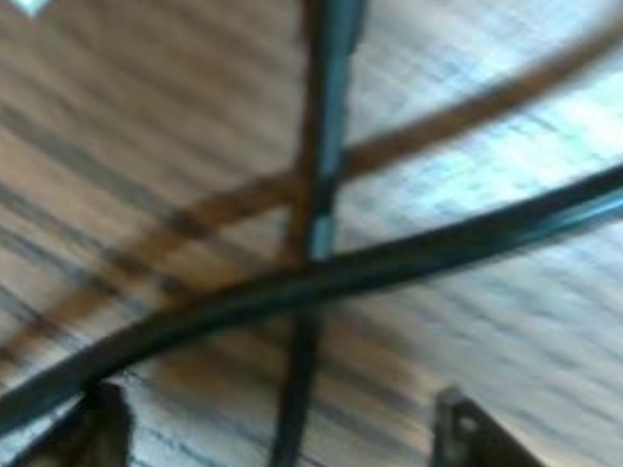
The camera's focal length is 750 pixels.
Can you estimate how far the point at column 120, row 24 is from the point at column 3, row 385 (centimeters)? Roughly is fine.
6 centimeters.
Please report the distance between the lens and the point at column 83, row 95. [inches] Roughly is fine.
4 inches.
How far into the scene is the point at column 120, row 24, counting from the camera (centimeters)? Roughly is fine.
10 centimeters.
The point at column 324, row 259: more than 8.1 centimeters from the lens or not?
Yes.
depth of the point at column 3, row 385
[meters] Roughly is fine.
0.11 meters.
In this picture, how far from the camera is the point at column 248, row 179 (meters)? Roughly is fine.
0.11 meters.
